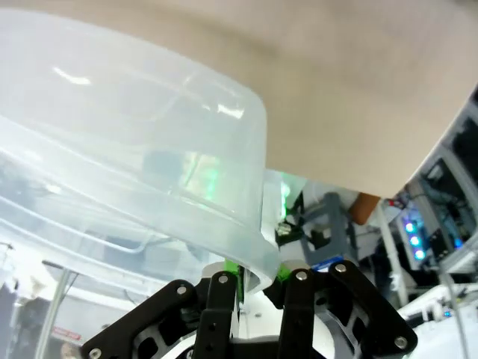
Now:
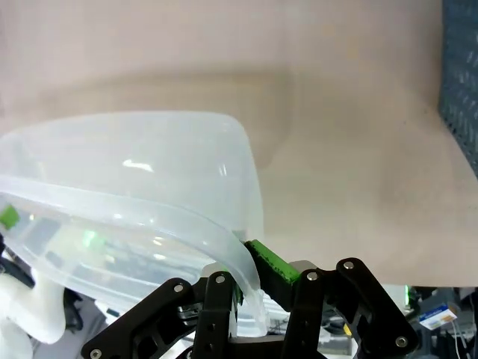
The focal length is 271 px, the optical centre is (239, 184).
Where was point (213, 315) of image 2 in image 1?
on the gripper
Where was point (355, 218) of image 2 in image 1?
[184, 33]
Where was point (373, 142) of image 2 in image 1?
out of view
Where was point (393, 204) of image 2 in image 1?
[236, 15]
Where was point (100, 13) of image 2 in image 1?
out of view
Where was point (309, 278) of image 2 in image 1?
on the gripper
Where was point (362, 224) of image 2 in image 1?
[195, 44]
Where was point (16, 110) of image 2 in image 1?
out of view
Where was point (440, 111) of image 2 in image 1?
out of view
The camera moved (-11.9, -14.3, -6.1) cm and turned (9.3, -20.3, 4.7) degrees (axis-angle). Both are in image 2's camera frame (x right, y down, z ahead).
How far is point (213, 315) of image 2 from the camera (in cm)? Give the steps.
Same point in image 1: it moves with the camera, so can't triangulate
Depth ≈ 8.8 cm
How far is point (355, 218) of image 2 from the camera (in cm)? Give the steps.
Same point in image 1: (184, 33)
Lens distortion: too large to triangulate
Depth ≈ 31.1 cm
